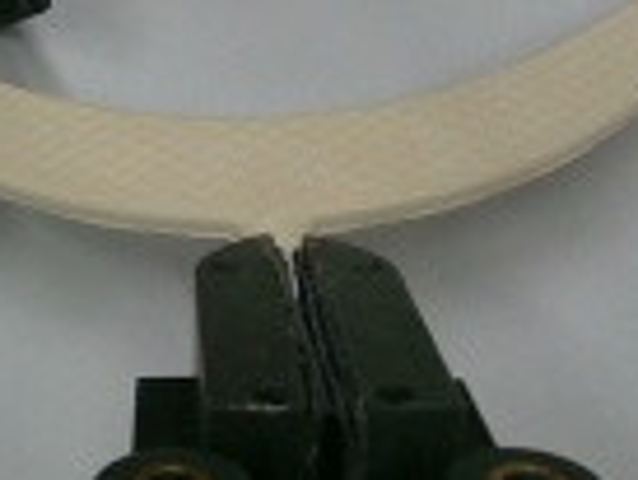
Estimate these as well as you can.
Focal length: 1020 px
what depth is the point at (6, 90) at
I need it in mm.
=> 129
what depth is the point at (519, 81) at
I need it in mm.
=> 136
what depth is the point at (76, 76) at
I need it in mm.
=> 158
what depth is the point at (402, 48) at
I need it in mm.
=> 162
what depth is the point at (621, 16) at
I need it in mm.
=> 146
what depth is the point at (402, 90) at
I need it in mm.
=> 159
